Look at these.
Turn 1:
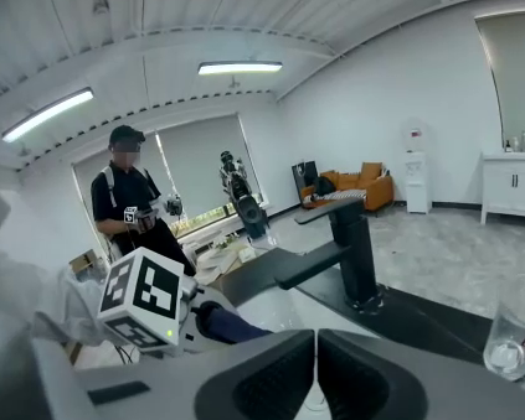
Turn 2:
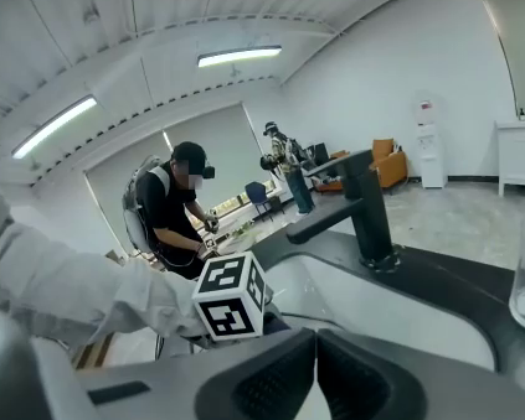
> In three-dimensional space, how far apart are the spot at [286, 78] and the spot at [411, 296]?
about 4.86 m
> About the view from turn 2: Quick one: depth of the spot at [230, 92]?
about 3.91 m
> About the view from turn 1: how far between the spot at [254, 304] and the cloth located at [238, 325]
about 0.20 m
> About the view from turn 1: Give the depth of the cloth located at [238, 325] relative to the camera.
about 0.24 m
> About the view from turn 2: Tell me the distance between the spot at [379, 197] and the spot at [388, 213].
about 2.09 m
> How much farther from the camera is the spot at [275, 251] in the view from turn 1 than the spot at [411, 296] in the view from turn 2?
0.45 m
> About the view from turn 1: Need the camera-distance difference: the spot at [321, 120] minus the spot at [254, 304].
about 3.07 m
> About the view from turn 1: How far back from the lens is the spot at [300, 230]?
about 2.99 m
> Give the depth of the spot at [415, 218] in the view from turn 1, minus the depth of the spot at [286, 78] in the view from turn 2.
-1.98 m
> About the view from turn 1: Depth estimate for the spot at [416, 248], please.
about 1.39 m
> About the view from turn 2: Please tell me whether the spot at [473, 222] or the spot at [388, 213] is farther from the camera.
the spot at [388, 213]
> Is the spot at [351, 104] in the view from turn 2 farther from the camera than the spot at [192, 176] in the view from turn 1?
no
